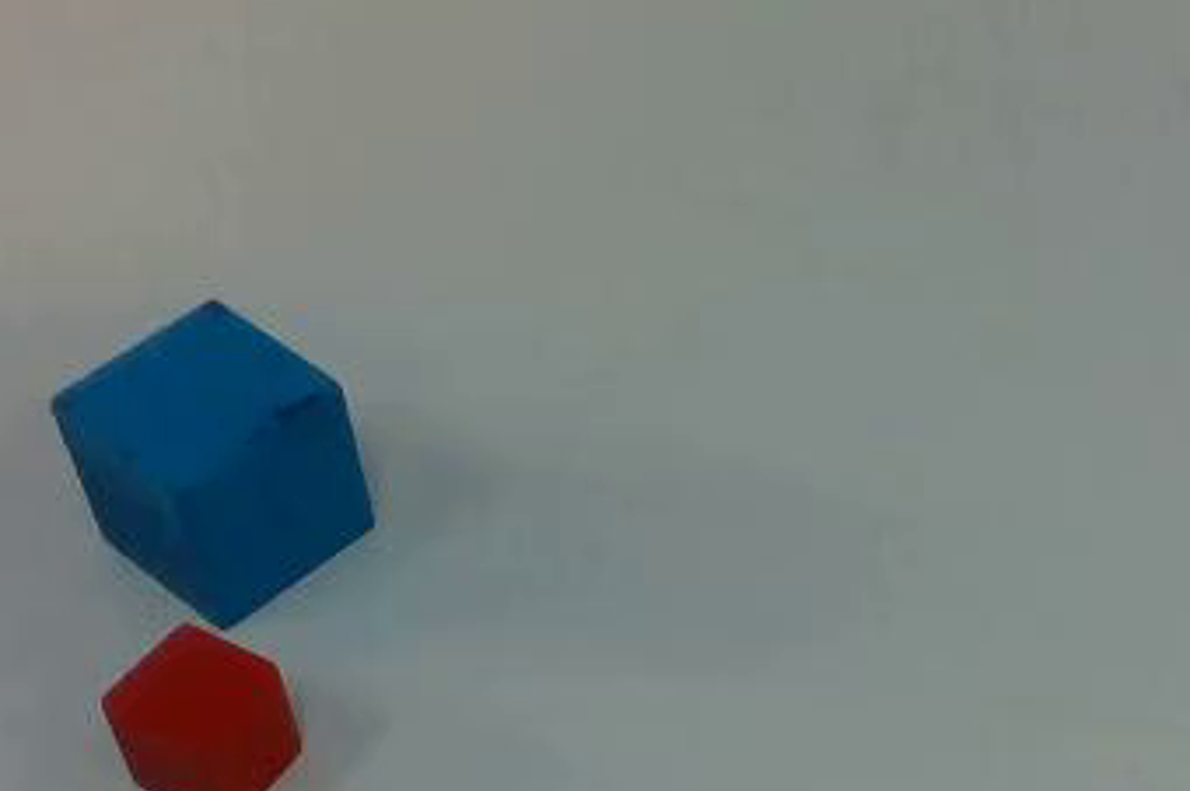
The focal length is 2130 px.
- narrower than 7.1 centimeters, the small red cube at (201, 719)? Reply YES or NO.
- YES
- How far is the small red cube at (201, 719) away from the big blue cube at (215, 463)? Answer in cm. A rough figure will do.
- 6 centimeters
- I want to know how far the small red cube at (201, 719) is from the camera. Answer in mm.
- 467 millimeters
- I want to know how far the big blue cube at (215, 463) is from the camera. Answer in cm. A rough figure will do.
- 49 centimeters
